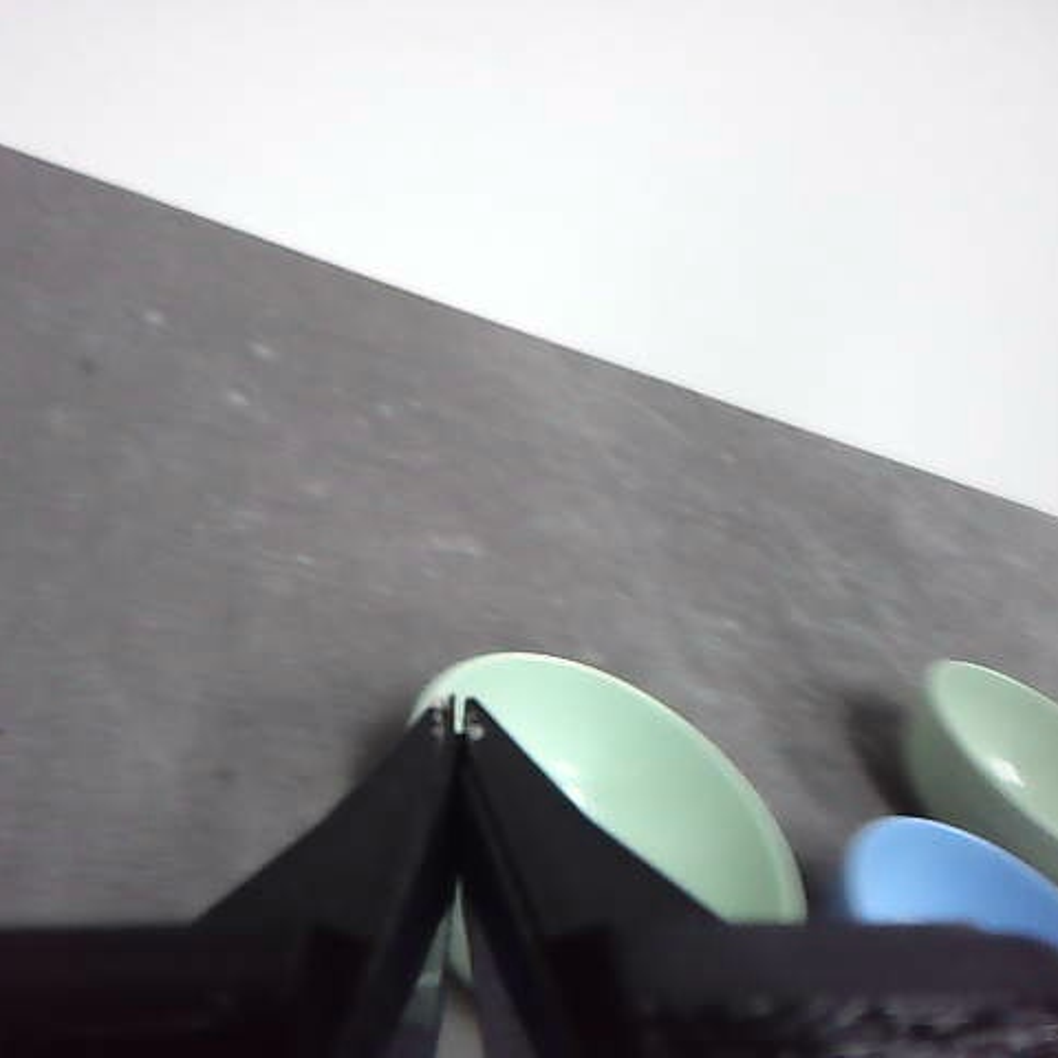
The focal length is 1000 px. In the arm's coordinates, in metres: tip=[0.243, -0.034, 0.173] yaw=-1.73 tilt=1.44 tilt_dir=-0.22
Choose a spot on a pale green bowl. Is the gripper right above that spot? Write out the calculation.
Pale green bowl: at (638, 794)
Going straight down, the gripper lands: below the picture
Offset right in the picture ≈ 0.135 m
Offset up in the picture ≈ 0.179 m
Picture right, in the arm's axes = (cos(yaw), sin(yaw)) = (cos(-1.73), sin(-1.73)) = (-0.159, -0.987)
Picture up, in the arm's axes = (-sin(yaw), cos(yaw)) = (0.987, -0.159)
Move = offset right × picture right + offset up × picture up = 0.135 × (-0.159, -0.987) + 0.179 × (0.987, -0.159) = (0.155, -0.162) m
Target = tip + move = (0.243, -0.034) + (0.155, -0.162) = (0.398, -0.196) m
Distance to move = √(0.155² + (-0.162)²) = 0.224 m
Lined up (within 0.02 m)? 0.224 ≥ 0.02, so no
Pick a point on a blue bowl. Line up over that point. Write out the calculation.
Blue bowl: at (981, 904)
Going straight down, the gripper lands: below the picture
Offset right in the picture ≈ 0.287 m
Offset up in the picture ≈ 0.176 m
Picture right, in the arm's axes = (cos(yaw), sin(yaw)) = (cos(-1.73), sin(-1.73)) = (-0.159, -0.987)
Picture up, in the arm's axes = (-sin(yaw), cos(yaw)) = (0.987, -0.159)
Move = offset right × picture right + offset up × picture up = 0.287 × (-0.159, -0.987) + 0.176 × (0.987, -0.159) = (0.128, -0.311) m
Target = tip + move = (0.243, -0.034) + (0.128, -0.311) = (0.371, -0.345) m
Distance to move = √(0.128² + (-0.311)²) = 0.336 m
Lined up before moving (within 0.02 m)? 0.336 ≥ 0.02, so no
